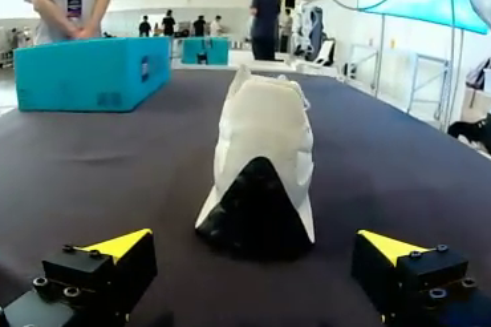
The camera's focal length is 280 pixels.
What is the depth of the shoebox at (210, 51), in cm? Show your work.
Physical span ≈ 27.6 cm
Endpoints: (182, 51), (227, 51)
Apparent span = 227 - 182 = 45 px
Depth = focal length · physical span / apparent span = 280 · 27.6 / 45 = 171.7 cm
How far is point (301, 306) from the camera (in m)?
0.145
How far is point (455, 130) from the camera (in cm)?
223.2
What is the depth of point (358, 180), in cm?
30.7
